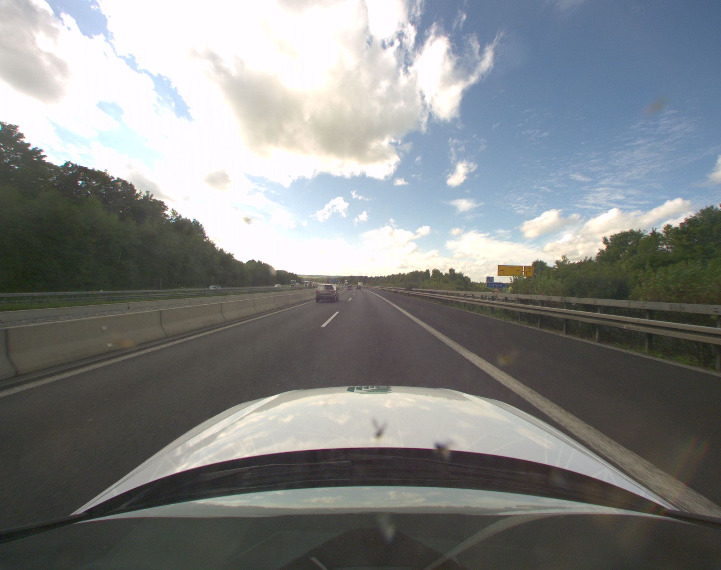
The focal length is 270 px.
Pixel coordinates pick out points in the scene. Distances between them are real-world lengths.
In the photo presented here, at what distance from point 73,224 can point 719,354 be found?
180ft

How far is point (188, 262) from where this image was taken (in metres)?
61.1

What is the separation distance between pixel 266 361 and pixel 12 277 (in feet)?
144

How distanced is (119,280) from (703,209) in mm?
81251

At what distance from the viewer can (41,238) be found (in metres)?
33.3

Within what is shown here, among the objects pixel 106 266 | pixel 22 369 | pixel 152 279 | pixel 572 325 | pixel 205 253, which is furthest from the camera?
pixel 205 253

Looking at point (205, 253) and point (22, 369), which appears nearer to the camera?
point (22, 369)

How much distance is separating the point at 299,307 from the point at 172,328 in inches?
439

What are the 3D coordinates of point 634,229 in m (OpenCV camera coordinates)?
(47.85, -9.48, 48.06)

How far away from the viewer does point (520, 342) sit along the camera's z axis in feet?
23.2

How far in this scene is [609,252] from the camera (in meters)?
48.6

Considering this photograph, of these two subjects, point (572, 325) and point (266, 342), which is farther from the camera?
point (572, 325)

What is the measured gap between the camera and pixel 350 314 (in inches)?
575

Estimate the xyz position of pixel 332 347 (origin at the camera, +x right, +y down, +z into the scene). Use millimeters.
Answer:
(-833, 1586, 6756)

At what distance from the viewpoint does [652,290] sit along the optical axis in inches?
254

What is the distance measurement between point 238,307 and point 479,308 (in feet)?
44.7

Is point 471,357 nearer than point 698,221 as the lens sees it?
Yes

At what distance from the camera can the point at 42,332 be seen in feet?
17.5

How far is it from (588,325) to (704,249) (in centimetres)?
3982

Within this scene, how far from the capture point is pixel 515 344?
678 centimetres

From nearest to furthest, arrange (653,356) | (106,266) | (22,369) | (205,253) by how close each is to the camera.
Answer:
1. (22,369)
2. (653,356)
3. (106,266)
4. (205,253)

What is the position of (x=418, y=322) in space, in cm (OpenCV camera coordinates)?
(217, 159, 1102)

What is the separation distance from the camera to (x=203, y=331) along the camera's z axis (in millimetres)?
9572
